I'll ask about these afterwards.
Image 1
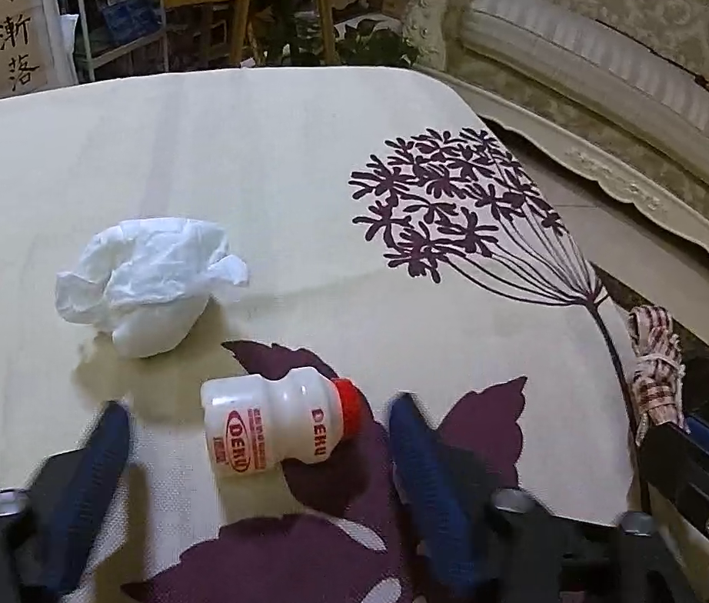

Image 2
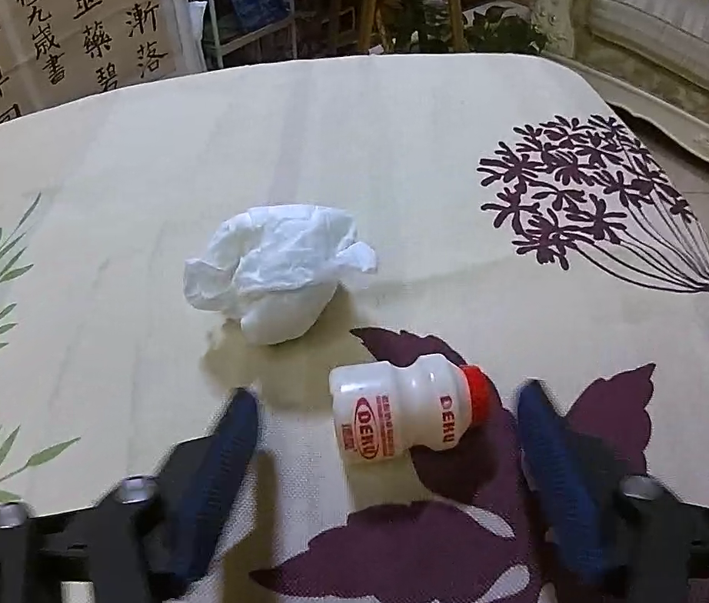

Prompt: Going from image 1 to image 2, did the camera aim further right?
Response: no

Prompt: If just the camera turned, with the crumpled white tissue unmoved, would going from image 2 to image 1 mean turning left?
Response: no

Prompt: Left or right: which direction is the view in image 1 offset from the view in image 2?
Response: right

